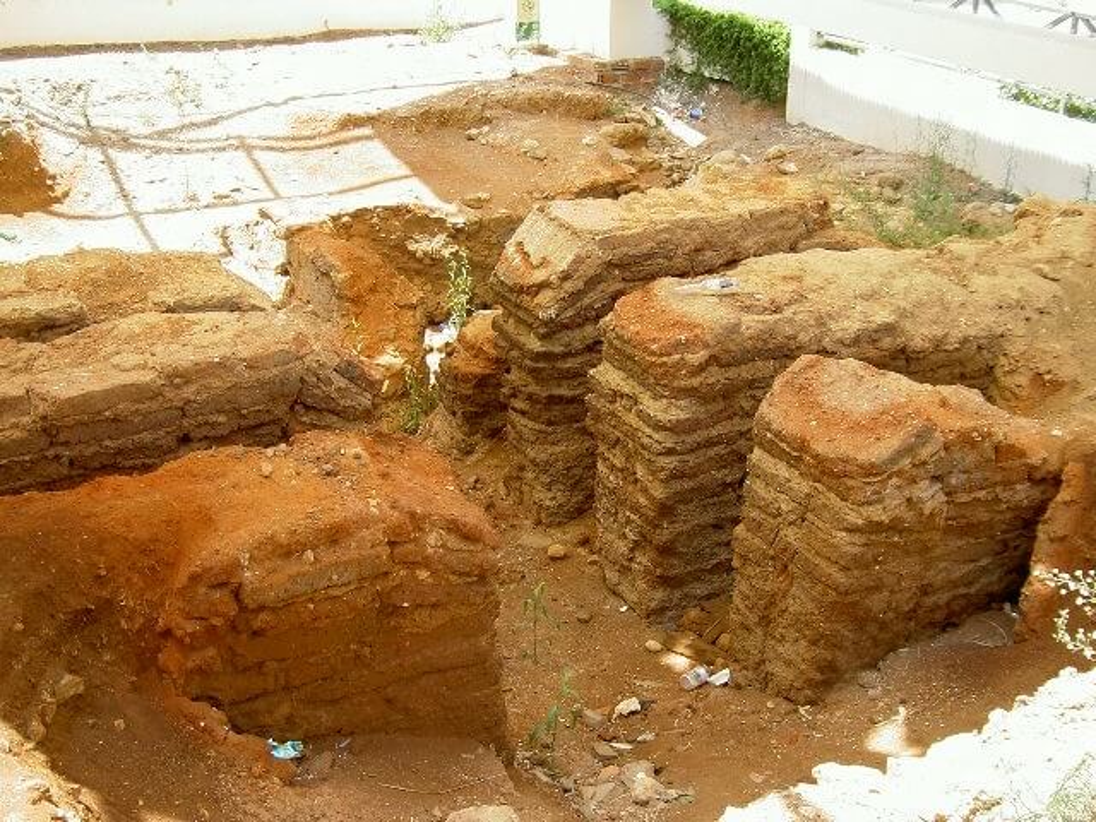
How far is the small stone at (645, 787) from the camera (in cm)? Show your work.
Endpoints: (630, 791), (665, 791)
Physical span ≈ 13.8 cm
Apparent span = 665 − 630 = 35 px
Focal length ≈ 1170 px
Depth = focal length × physical span ÷ apparent span = 1170 × 13.8 ÷ 35 = 461.3 cm
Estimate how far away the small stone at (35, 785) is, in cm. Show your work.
Endpoints: (16, 788), (53, 788)
Physical span ≈ 9.2 cm
Apparent span = 53 − 16 = 37 px
Depth = focal length × physical span ÷ apparent span = 1170 × 9.2 ÷ 37 = 290.9 cm
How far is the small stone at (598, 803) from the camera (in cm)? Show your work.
Endpoints: (579, 791), (623, 791)
Physical span ≈ 17.3 cm
Apparent span = 623 − 579 = 44 px
Depth = focal length × physical span ÷ apparent span = 1170 × 17.3 ÷ 44 = 460.0 cm
